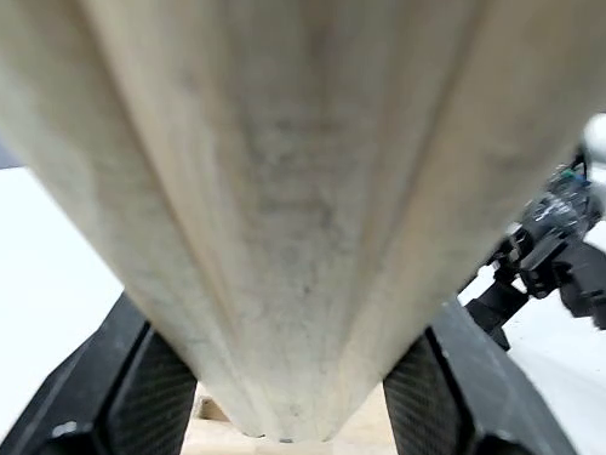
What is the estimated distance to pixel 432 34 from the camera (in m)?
0.032

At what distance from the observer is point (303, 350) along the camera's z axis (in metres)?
0.062

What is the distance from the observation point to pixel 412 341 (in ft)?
0.211

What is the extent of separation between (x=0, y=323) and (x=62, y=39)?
10.89 inches

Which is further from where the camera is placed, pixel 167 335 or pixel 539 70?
pixel 167 335

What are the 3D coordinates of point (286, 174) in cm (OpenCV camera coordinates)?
(-0.2, -0.6, 3.9)

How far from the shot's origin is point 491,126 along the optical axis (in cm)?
3.7

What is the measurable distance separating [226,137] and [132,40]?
11mm

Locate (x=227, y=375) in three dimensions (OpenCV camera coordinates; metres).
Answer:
(-0.015, 0.030, 0.072)

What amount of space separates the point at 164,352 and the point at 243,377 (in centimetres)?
1.7

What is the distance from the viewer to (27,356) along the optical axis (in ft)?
0.709

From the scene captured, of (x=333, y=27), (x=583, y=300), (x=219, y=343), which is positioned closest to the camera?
(x=333, y=27)

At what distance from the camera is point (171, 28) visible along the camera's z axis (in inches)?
1.25

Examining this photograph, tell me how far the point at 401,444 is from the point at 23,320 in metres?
0.265

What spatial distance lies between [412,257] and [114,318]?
5.1 centimetres

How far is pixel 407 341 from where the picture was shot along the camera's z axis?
0.064 m

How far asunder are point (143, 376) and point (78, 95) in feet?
0.144

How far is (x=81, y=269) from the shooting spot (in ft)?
0.967

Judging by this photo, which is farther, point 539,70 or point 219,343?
point 219,343

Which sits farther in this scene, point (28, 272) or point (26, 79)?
point (28, 272)

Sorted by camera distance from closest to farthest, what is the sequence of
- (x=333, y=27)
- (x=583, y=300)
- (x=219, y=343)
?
(x=333, y=27)
(x=219, y=343)
(x=583, y=300)

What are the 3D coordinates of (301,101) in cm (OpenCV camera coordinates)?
(0.0, -1.2, 3.5)

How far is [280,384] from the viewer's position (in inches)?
2.83
